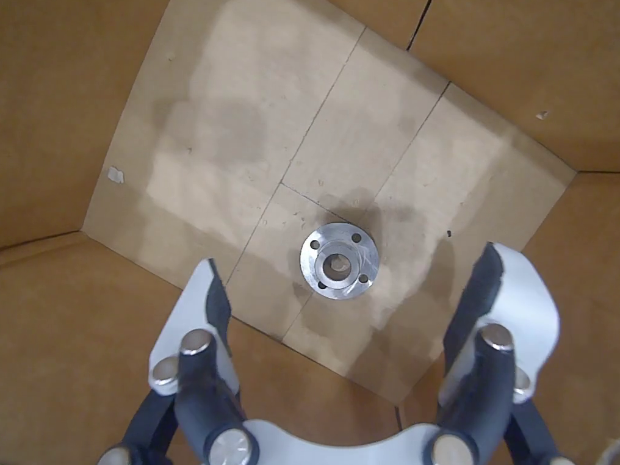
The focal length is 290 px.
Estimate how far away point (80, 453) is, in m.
0.102
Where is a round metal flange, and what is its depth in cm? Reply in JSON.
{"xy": [338, 257], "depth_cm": 20.7}
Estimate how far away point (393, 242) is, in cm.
20.9
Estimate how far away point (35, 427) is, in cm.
10.0
